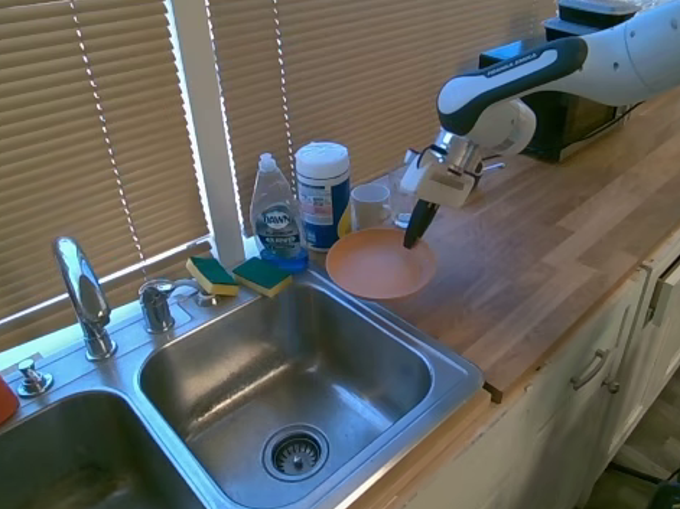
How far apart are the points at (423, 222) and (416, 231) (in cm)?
2.1
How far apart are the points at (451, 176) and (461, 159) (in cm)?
5.1
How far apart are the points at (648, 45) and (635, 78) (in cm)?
4.5
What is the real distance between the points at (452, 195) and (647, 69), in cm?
43.8
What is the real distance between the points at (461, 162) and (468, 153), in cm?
2.0
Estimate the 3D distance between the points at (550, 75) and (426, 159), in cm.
26.8
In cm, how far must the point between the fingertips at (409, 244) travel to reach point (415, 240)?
2.0
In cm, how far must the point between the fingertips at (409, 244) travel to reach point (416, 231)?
3.5
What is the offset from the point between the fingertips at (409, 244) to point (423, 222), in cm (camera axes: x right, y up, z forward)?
2.6, 4.2, -2.0
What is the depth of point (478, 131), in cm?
92.8
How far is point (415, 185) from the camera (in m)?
1.000
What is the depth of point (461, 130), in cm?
92.3
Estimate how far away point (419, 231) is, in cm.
109.2
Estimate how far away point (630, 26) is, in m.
0.768
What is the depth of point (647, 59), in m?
0.745
